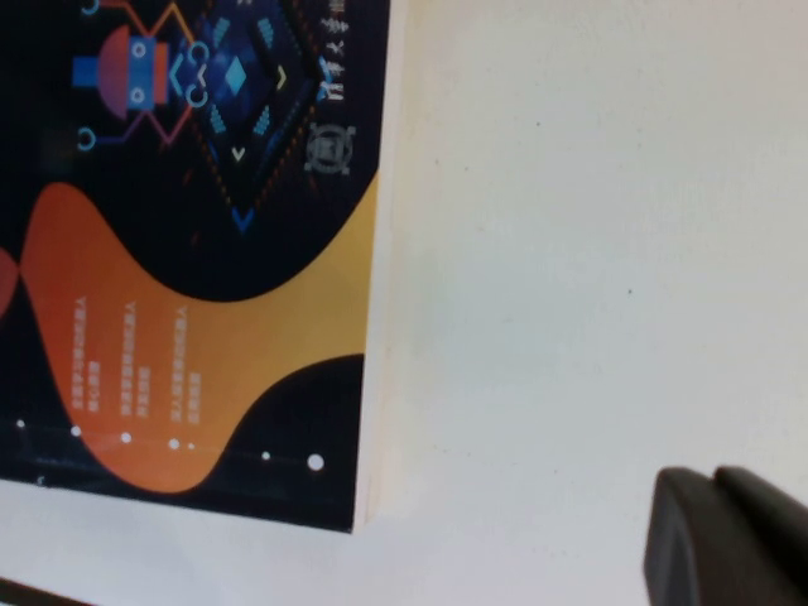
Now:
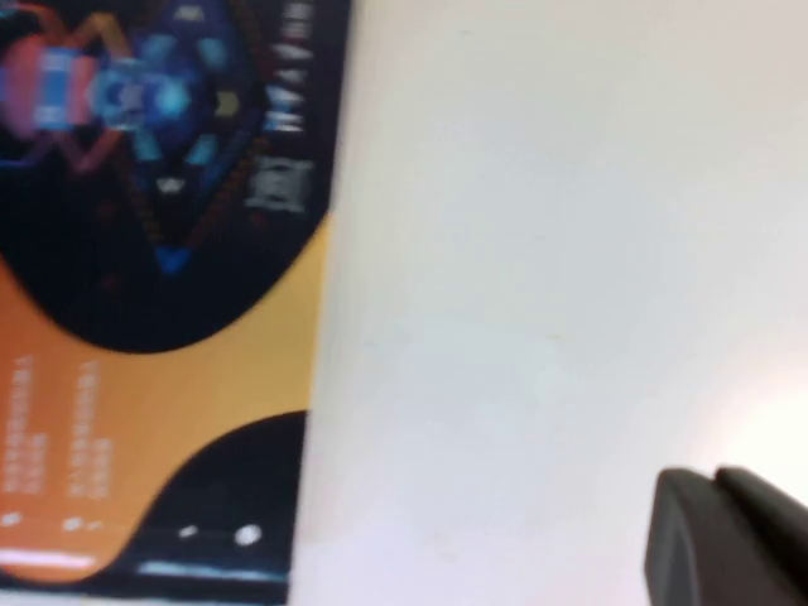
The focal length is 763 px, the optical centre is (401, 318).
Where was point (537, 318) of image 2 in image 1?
out of view
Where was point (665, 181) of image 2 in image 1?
out of view
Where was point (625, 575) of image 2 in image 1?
out of view
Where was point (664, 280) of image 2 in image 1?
out of view
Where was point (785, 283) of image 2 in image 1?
out of view
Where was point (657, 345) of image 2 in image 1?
out of view
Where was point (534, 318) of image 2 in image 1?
out of view
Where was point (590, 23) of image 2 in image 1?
out of view
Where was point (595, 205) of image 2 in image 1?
out of view
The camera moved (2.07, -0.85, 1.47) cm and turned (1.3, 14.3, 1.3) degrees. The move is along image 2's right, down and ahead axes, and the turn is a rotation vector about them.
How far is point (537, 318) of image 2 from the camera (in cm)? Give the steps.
Same point in image 1: out of view, so can't triangulate
Estimated depth: about 23.8 cm
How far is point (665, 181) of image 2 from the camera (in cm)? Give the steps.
Same point in image 1: out of view, so can't triangulate
Estimated depth: about 23.8 cm
